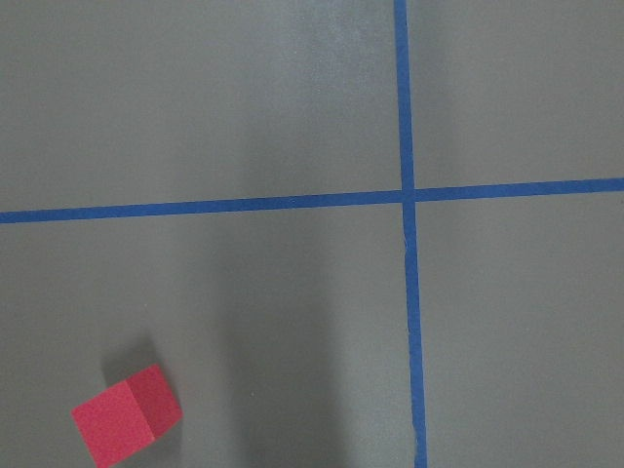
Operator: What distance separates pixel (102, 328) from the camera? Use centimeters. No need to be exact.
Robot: 38 cm from the camera.
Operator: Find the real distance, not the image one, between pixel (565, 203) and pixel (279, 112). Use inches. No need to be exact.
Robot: ~9 in
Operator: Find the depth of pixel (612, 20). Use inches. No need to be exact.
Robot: About 14 in.
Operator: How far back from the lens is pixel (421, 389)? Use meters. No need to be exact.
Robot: Somewhere near 0.36 m.
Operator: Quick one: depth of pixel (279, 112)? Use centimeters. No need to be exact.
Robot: 37 cm from the camera.
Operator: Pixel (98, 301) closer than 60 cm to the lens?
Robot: yes
